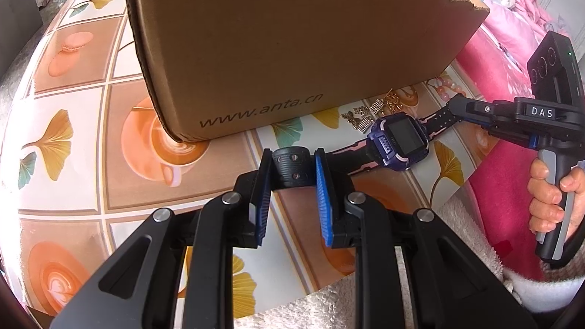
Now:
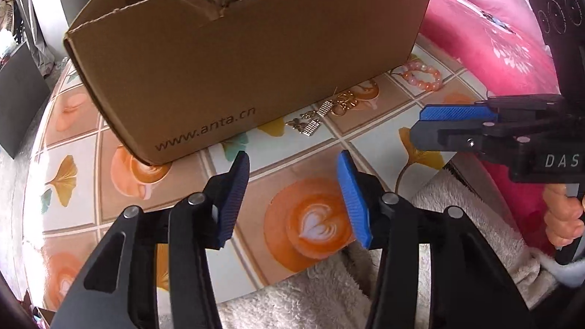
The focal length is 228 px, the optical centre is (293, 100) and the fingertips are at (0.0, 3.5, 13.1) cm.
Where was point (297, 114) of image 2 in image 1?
[351, 107]
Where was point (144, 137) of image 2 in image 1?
[188, 106]
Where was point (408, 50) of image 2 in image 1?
[445, 66]
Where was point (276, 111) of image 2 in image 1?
[334, 101]
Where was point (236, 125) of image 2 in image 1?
[295, 109]
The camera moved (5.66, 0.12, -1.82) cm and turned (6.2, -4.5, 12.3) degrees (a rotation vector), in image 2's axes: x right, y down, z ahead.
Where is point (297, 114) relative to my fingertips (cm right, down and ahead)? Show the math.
Same point in image 1: (351, 107)
Lens distortion: small
With the camera's turn undone = (351, 107) rotated by (-6.2, 4.5, -12.3) degrees = (374, 117)
Disparity in x = 374 - 297 = 77 px
Pixels from centre = 374 - 293 = 81 px
Depth = (focal length × move right - pixels from centre × move ahead) / disparity = (228 × 5.66 - 81 × (-1.82)) / 77 = (1290.48 - (-147.42)) / 77 = 1437.9 / 77 = 18.7 cm
Right of the camera = (x - centre x) × depth / focal length = (297 - 293) × 18.7 / 228 = 0.3 cm
Down from the camera = (y - centre y) × depth / focal length = (114 - 100) × 18.7 / 228 = 1.1 cm
From the fingertips = (right, down, depth) - fingertips = (0.3, 1.1, 18.7) - (0.0, 3.5, 13.1) = (0.3, -2.4, 5.6) cm
Between the fingers? no
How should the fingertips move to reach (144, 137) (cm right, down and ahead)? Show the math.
Same point in image 1: (188, 106)
Lens distortion: too large to triangulate
Depth ≈ 11.8 cm
Right of the camera ≈ -9.3 cm
Down from the camera ≈ 2.3 cm
From the fingertips = (right, down, depth) - fingertips = (-9.3, 2.3, 11.8) - (0.0, 3.5, 13.1) = (-9.3, -1.2, -1.3) cm
Between the fingers? no
